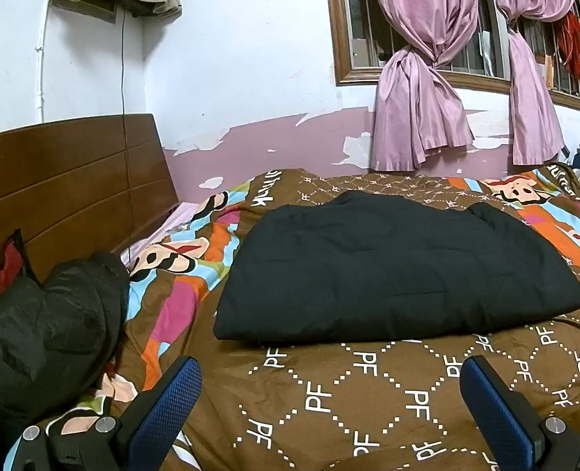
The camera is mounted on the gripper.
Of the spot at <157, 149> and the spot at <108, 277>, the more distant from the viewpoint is the spot at <157, 149>.
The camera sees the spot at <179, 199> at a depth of 1.50m.
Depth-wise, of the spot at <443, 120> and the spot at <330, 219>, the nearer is the spot at <330, 219>.
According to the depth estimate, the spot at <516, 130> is 1.16m from the camera.
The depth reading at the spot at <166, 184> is 1.35m.
